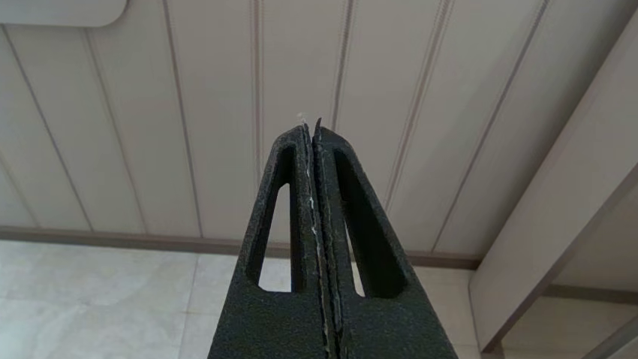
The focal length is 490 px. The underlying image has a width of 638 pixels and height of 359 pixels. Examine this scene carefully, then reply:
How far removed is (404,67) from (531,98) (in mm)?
213

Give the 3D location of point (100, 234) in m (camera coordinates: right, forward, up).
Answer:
(-0.493, 1.058, -0.125)

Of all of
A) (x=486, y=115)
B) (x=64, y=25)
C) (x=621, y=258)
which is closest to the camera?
(x=64, y=25)

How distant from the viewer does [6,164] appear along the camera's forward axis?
88.0cm

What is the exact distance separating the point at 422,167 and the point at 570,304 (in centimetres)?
48.9

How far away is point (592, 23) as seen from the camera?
70.1cm

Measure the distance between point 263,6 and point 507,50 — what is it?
35.7cm

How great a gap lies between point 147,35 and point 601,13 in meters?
0.63

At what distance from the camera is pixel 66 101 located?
77.4 cm

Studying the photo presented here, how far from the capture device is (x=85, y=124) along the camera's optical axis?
814mm

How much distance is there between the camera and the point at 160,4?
654 millimetres

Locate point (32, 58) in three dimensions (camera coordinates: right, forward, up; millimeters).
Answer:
(-445, 708, 187)

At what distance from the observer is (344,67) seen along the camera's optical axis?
2.439 ft

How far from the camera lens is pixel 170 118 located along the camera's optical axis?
81.3cm

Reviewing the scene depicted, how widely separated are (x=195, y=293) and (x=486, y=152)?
2.104 feet

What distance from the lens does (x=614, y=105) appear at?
669 millimetres

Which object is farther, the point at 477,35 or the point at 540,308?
the point at 540,308

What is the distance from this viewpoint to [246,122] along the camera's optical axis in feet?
2.70

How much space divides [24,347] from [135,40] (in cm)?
66.4

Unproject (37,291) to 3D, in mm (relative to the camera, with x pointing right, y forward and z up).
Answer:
(-601, 987, -239)

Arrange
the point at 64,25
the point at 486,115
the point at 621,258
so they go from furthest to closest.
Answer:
the point at 621,258 → the point at 486,115 → the point at 64,25

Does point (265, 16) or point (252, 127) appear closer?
point (265, 16)
